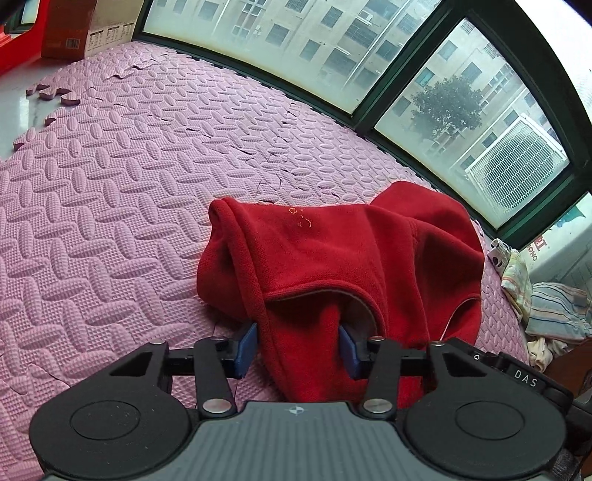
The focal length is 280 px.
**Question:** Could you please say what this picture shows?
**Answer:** A gripper with blue-tipped fingers is at a piece of red fabric lying on a pink textured mat, beside windows that look out on a building.

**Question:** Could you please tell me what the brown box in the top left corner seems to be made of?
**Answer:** Cardboard

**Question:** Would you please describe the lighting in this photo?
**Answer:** The scene is lit by soft daylight coming in through the windows.

**Question:** Work out how far the red fleece garment seen at (333, 255) is from the camera's viewpoint. Measure in centimetres. No need to be exact. Number only.
**Answer:** 17

**Question:** How far does the surface at (354, 162) lie from the point of view of this shot? Measure in centimetres. No need to be exact. Number only.
**Answer:** 44

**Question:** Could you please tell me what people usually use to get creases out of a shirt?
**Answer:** An iron

